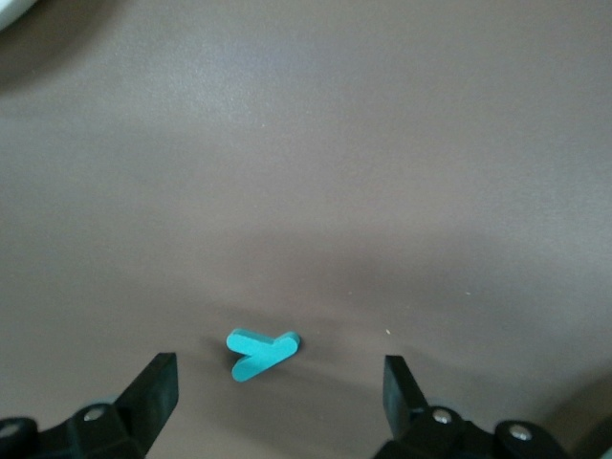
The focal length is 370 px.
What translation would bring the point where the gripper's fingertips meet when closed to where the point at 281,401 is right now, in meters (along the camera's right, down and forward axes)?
(-0.002, 0.023, 0.016)

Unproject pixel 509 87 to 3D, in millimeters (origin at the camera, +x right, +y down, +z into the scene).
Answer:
(85, -61, 155)

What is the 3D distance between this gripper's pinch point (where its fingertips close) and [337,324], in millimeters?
31

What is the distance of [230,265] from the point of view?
17.4cm

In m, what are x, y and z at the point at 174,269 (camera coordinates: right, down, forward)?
(-0.064, 0.018, 0.176)

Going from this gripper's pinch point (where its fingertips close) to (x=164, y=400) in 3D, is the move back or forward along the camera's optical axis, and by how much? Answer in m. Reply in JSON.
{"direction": "back", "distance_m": 0.028}

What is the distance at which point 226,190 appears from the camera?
0.170 metres

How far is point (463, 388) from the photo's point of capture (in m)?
0.172

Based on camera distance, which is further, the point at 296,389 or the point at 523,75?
the point at 296,389

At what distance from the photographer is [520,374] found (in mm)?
169

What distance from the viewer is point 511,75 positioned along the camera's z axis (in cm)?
15.5

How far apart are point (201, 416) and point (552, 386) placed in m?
0.168

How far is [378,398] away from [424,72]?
15.0 centimetres

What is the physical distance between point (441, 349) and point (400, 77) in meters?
0.123

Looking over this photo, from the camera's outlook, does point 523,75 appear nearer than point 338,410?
Yes

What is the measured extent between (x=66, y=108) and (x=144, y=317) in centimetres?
10.5

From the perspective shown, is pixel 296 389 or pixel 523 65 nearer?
pixel 523 65

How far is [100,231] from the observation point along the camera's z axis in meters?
0.177

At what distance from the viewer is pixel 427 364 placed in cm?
17.2

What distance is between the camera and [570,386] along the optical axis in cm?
16.8

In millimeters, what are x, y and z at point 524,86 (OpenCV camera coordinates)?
(91, -61, 155)

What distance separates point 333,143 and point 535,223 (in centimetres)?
9.6

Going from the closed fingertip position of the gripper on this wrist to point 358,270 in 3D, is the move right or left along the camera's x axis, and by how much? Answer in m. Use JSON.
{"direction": "right", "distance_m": 0.034}

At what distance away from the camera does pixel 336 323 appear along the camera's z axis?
17.3 centimetres

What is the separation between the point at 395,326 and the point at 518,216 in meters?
0.073
